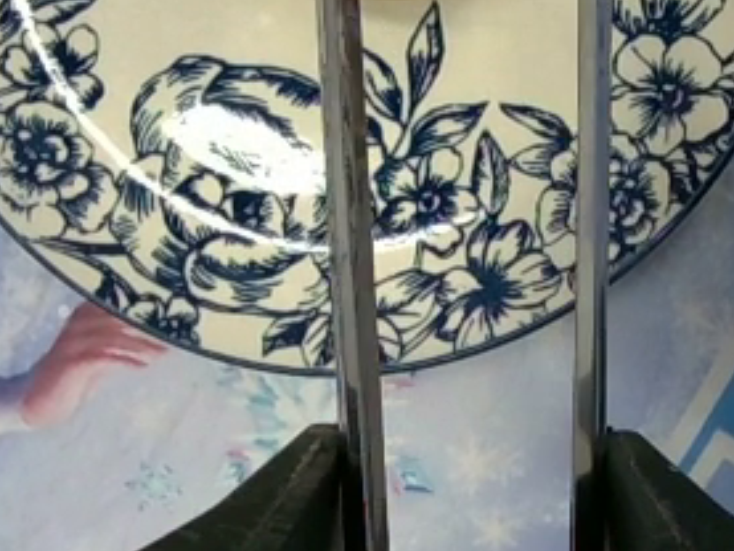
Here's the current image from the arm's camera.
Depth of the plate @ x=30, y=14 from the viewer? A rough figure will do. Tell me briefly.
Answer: 265 mm or so.
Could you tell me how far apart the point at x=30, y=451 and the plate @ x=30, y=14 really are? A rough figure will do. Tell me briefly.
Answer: roughly 117 mm
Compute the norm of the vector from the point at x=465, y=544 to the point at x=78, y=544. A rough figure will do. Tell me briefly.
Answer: About 110 mm.
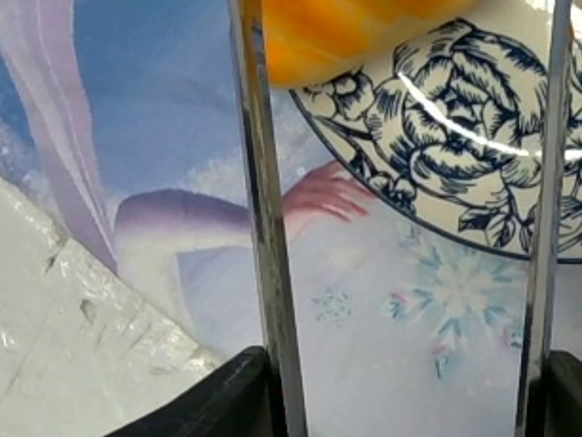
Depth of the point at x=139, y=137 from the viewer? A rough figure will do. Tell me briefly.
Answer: 305 mm or so.
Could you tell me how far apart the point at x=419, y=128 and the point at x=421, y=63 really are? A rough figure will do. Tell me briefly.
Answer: roughly 22 mm
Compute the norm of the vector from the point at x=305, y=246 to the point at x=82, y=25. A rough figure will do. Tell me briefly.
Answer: About 121 mm.
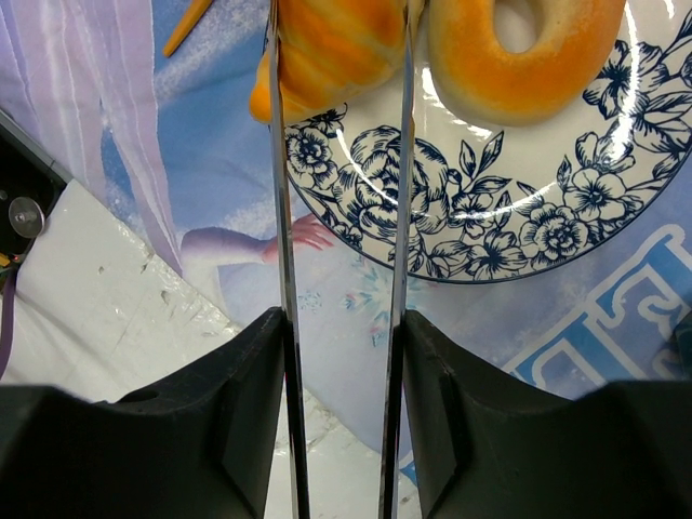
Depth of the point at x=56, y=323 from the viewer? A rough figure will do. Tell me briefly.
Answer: 323 mm or so.
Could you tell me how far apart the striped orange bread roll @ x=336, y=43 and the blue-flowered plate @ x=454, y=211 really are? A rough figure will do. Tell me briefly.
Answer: roughly 108 mm
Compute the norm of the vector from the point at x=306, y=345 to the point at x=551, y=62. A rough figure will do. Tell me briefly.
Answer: About 206 mm.
